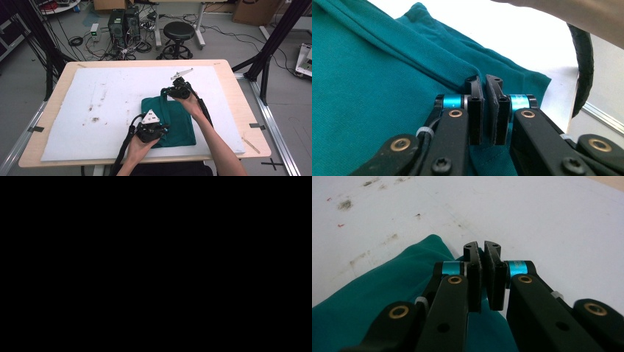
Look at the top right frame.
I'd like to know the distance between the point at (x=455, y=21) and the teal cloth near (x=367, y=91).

about 7.1 inches

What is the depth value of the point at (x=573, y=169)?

about 1.8 inches

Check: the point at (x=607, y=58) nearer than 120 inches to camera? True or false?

true

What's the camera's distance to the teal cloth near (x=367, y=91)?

about 5.4 inches

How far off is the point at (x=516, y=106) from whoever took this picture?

about 3.6 inches

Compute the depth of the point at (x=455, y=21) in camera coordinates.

about 10.3 inches

